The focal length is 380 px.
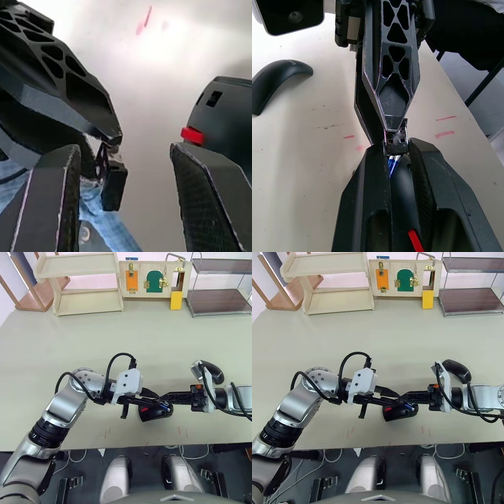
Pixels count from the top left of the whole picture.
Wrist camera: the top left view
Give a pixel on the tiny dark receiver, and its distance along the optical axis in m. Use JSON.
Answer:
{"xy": [115, 183], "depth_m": 0.098}

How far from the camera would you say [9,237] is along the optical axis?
0.062 meters

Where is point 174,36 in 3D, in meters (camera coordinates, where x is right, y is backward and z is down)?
(0.029, -0.231, -0.054)

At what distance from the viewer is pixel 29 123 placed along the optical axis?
12.9 cm

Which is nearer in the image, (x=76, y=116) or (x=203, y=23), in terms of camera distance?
(x=76, y=116)

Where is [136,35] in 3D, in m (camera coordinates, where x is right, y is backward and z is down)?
(0.007, -0.266, -0.063)

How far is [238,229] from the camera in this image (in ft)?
0.212

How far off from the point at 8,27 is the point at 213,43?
0.377 ft

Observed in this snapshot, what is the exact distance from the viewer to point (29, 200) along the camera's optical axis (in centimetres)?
6.9

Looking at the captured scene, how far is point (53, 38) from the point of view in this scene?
125 millimetres

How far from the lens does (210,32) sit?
20.5 centimetres

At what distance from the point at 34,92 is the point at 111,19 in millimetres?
208

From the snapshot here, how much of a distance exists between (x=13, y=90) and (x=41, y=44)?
0.017 meters

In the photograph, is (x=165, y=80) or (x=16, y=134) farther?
(x=165, y=80)

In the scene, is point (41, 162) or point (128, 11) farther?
point (128, 11)

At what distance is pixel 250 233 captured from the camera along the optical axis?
6.4 cm

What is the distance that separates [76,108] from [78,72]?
18mm
